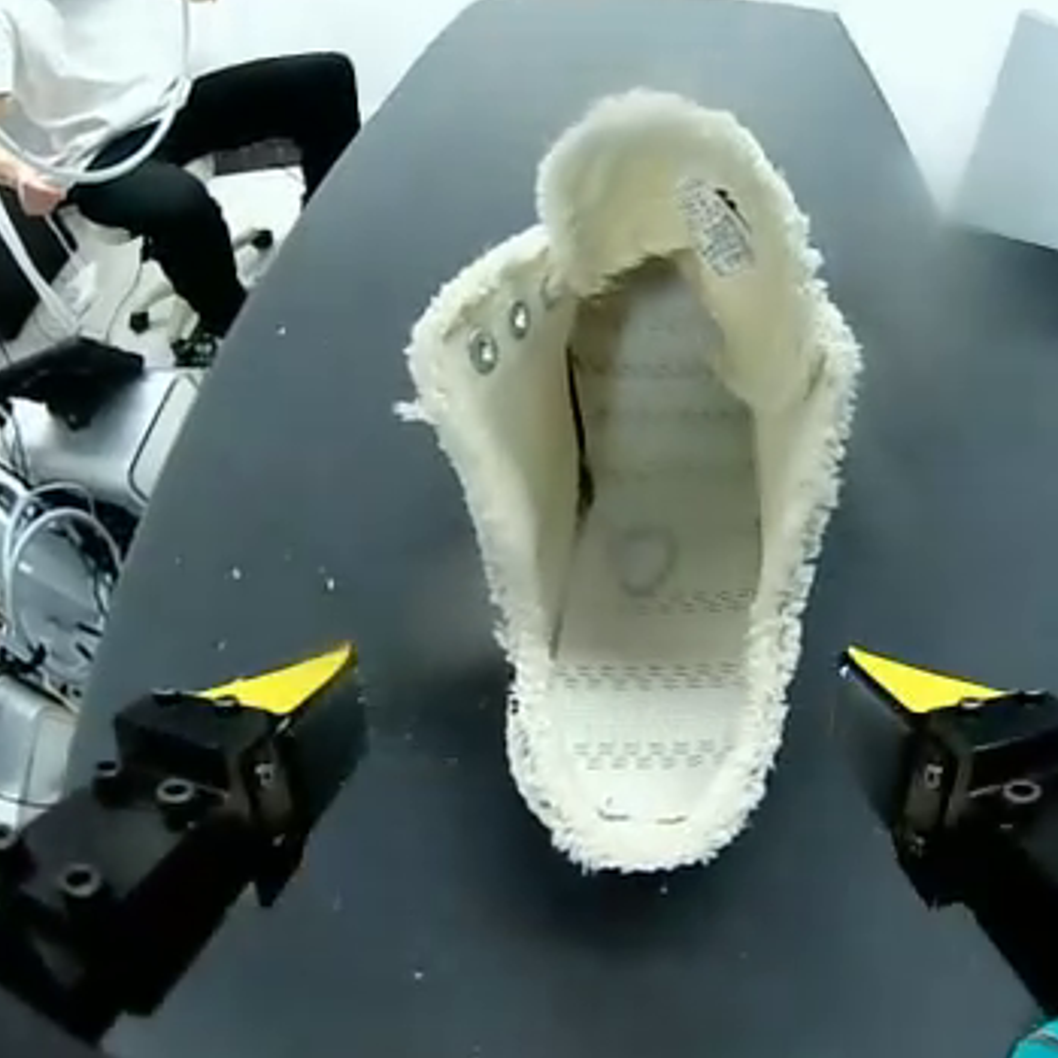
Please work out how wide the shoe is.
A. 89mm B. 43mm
A
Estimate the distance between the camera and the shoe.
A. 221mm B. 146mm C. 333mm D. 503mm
A
